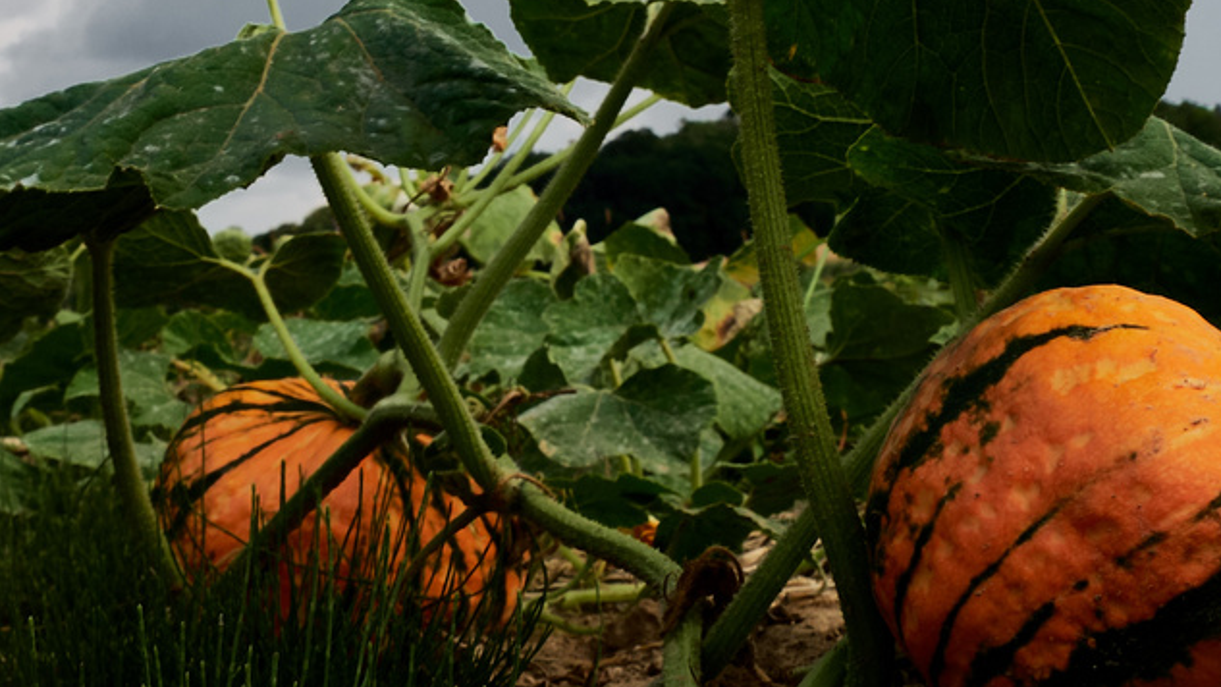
Along the camera's viewing axis, the pumpkin seen at <1169, 614> is 61 centimetres out.
Relative to the camera, the spot at <1069, 427> sits at a depth of 63 centimetres.
Going straight from the thin green stem seen at <797, 325> to the pumpkin seen at <1169, 614> covers 14 centimetres.
A string stretched from the pumpkin stem seen at <120, 412> to the large green leaf seen at <230, 114> would measure 27 centimetres.
The camera sees the thin green stem seen at <797, 325> at a depth of 66 centimetres.
From the lens, the large green leaf seen at <230, 114> is about 66 centimetres away.
From the camera's viewpoint, the closer of the pumpkin stem seen at <120, 412> and the spot at <1102, 574> is the spot at <1102, 574>.
